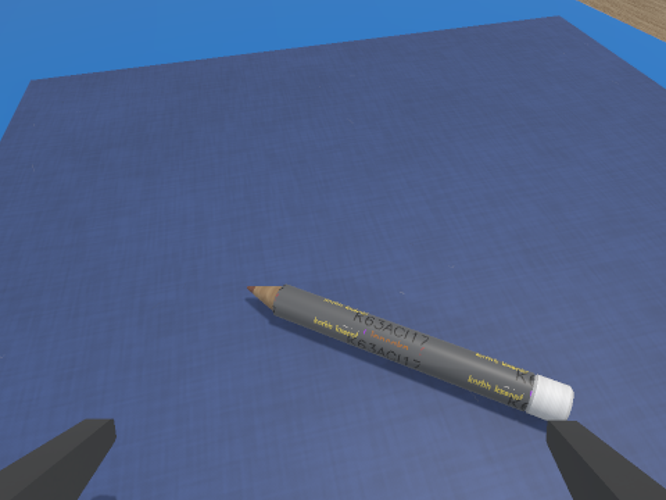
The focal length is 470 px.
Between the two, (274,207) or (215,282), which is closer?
(215,282)

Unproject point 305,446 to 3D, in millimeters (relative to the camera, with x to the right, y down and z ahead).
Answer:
(-8, 62, 149)

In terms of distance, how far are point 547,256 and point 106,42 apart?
365 millimetres

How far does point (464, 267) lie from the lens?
19.6 centimetres

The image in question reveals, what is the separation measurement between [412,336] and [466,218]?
80 mm

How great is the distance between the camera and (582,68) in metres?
0.310

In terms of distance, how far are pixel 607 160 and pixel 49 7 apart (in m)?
0.479

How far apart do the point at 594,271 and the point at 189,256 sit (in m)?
0.173

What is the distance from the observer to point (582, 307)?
0.179 meters

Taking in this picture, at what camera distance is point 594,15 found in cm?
37.6

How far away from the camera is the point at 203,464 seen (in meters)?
0.147

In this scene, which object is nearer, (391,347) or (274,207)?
(391,347)

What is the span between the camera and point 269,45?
36.0cm

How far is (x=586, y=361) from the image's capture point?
6.44 inches

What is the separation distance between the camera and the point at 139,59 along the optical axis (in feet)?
1.154

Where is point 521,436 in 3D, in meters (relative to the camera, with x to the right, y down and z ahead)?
(0.060, 0.059, 0.147)

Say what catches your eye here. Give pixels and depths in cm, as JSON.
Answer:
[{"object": "marker", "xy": [421, 352], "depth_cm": 15.6}]

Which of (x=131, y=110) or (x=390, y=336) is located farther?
(x=131, y=110)
